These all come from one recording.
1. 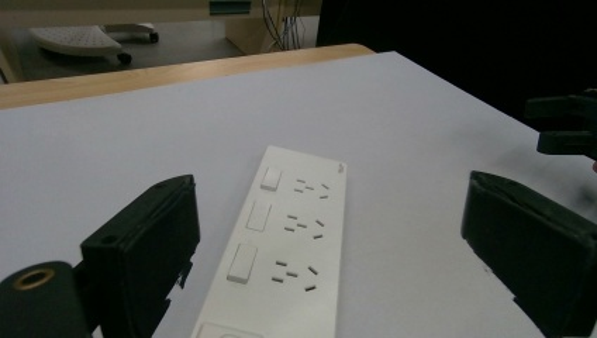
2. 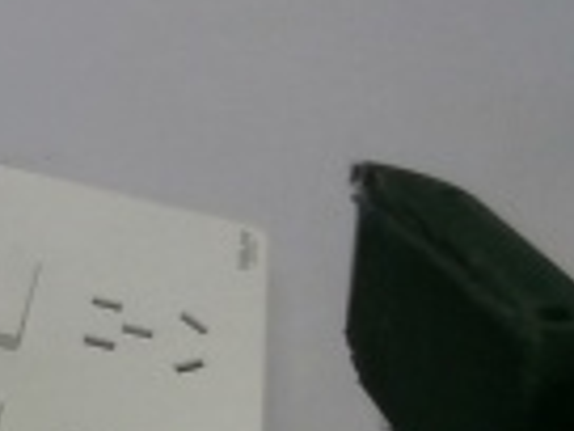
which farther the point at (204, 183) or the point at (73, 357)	the point at (204, 183)
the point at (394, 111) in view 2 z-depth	0.382 m
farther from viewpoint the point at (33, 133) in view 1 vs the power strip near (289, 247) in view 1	the point at (33, 133) in view 1
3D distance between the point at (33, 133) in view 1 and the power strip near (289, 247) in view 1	0.289 m
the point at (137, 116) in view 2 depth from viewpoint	0.331 m
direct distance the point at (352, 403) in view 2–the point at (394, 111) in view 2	0.146 m
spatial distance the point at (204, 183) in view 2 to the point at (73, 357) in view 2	0.108 m
